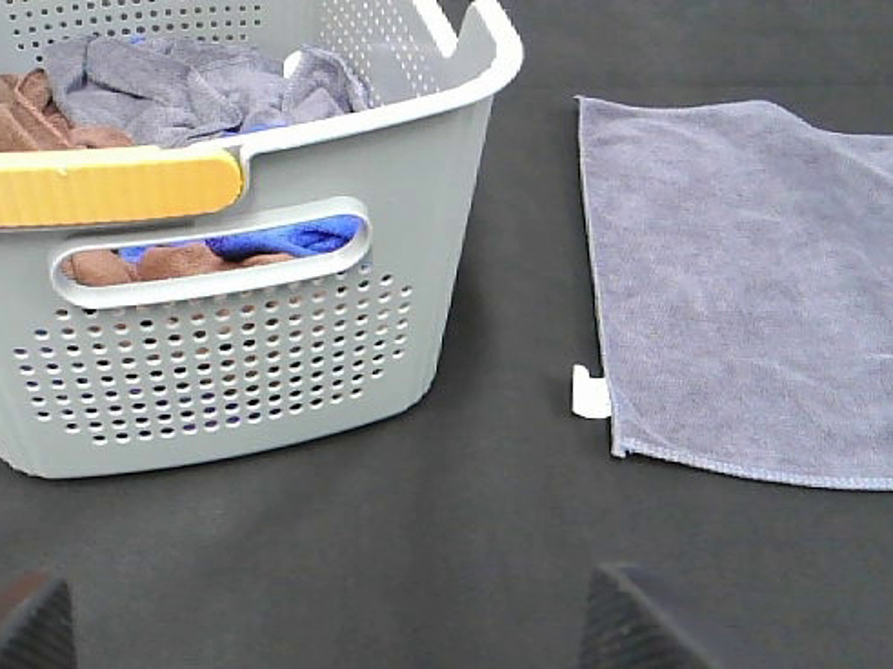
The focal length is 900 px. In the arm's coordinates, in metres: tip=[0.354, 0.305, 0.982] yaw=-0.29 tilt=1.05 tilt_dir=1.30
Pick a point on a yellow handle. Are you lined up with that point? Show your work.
Yellow handle: at (22, 182)
Where the gripper would land if lowered straight down: below the picture
Gap right in the picture ~ -0.098 m
Gap up in the picture ~ 0.187 m
Picture right, in the arm's axes = (cos(yaw), sin(yaw)) = (cos(-0.29), sin(-0.29)) = (0.958, -0.286)
Picture up, in the arm's axes = (-sin(yaw), cos(yaw)) = (0.286, 0.958)
Move = gap right * picture right + gap up * picture up = -0.098 * (0.958, -0.286) + 0.187 * (0.286, 0.958) = (-0.040, 0.207) m
Goal = tip + move = (0.354, 0.305) + (-0.040, 0.207) = (0.314, 0.512) m
Length of the move = sqrt((-0.040)**2 + 0.207**2) = 0.211 m
Lined up (within 0.02 m)? 0.211 >= 0.02, so no
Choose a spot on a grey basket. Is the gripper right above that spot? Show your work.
Grey basket: at (186, 348)
Where the gripper would land if lowered straight down: below the picture
Gap right in the picture ~ -0.059 m
Gap up in the picture ~ 0.201 m
Picture right, in the arm's axes = (cos(yaw), sin(yaw)) = (cos(-0.29), sin(-0.29)) = (0.958, -0.286)
Picture up, in the arm's axes = (-sin(yaw), cos(yaw)) = (0.286, 0.958)
Move = gap right * picture right + gap up * picture up = -0.059 * (0.958, -0.286) + 0.201 * (0.286, 0.958) = (0.001, 0.209) m
Goal = tip + move = (0.354, 0.305) + (0.001, 0.209) = (0.355, 0.514) m
Length of the move = sqrt(0.001**2 + 0.209**2) = 0.209 m
Lined up (within 0.02 m)? 0.209 >= 0.02, so no
